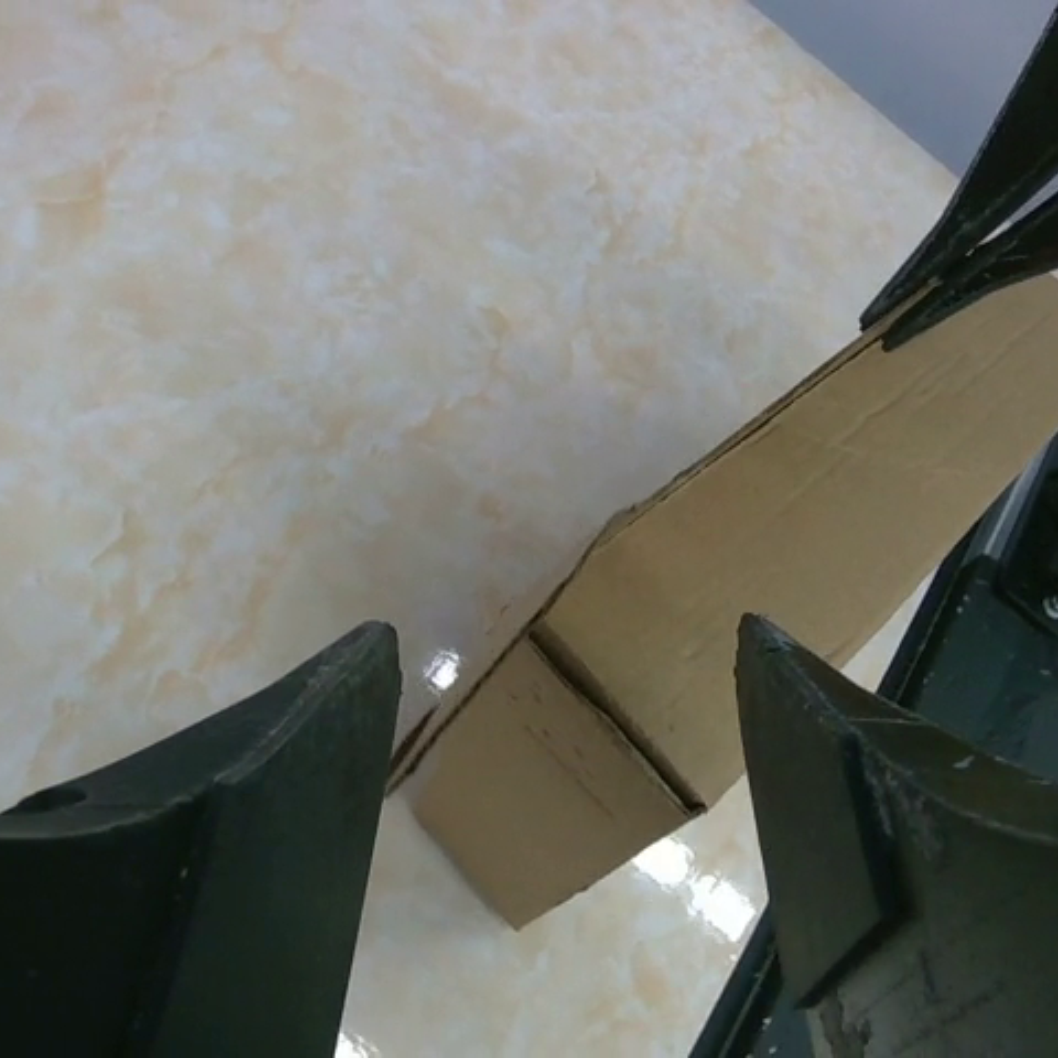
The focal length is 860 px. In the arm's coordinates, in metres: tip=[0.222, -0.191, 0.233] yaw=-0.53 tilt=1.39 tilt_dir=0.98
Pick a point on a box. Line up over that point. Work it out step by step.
Box: at (594, 739)
Spot straight below the gripper: (391, 841)
Offset right in the picture: about 0.024 m
Offset up in the picture: about -0.001 m
Picture right, in the arm's axes = (cos(yaw), sin(yaw)) = (cos(-0.53), sin(-0.53)) = (0.863, -0.506)
Picture up, in the arm's axes = (-sin(yaw), cos(yaw)) = (0.506, 0.863)
Move = offset right * picture right + offset up * picture up = 0.024 * (0.863, -0.506) + (-0.001) * (0.506, 0.863) = (0.020, -0.013) m
New position = tip + move = (0.222, -0.191) + (0.020, -0.013) = (0.242, -0.204) m
Distance to move = sqrt(0.020^2 + (-0.013)^2) = 0.024 m
Already lined up (within 0.02 m)? 0.024 >= 0.02, so no
